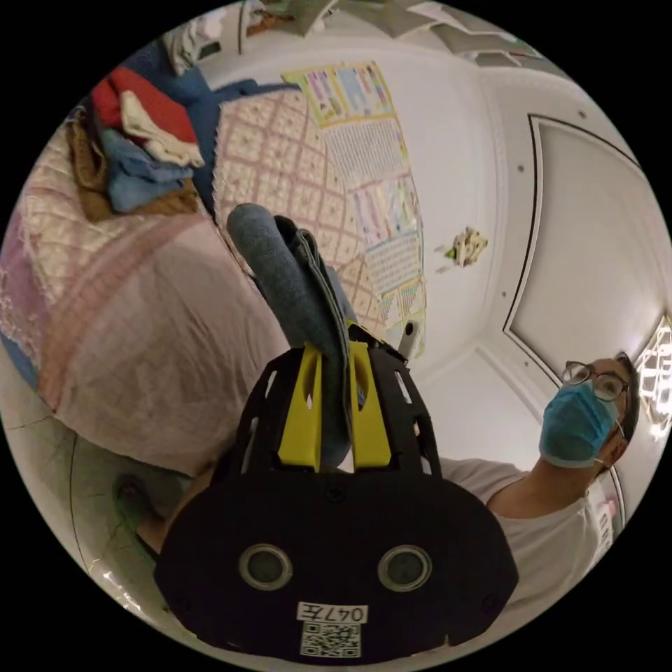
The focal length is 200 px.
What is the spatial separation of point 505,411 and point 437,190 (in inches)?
121.17

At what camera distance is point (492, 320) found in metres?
2.648

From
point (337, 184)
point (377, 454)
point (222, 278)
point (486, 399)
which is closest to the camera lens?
point (377, 454)

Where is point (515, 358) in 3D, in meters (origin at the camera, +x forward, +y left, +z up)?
(2.441, -2.895, -0.264)

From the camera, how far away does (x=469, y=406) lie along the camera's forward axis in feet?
8.250

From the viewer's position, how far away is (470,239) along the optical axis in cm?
155.2

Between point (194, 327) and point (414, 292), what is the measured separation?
1.934 metres

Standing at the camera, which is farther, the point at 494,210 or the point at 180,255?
the point at 494,210

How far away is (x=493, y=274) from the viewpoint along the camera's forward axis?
6.842ft

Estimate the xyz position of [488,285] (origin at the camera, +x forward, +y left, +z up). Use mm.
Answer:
(2214, -2102, 800)

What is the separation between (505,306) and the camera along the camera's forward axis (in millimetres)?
2254

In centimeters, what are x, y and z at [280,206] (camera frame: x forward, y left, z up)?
(65.3, 23.2, 54.1)

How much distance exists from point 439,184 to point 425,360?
2.387m

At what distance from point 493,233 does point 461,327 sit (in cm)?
146.6

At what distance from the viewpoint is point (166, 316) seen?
0.247m

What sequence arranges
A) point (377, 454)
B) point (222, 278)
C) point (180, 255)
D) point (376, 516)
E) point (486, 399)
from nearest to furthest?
point (376, 516) < point (377, 454) < point (180, 255) < point (222, 278) < point (486, 399)

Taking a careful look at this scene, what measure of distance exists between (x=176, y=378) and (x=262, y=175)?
75.1 centimetres

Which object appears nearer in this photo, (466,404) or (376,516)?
(376,516)

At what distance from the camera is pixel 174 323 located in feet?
0.864

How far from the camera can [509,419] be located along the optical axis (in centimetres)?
218.4

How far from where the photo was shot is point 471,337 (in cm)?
300.5

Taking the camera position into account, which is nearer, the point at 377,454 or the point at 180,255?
the point at 377,454

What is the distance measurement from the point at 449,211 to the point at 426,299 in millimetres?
942
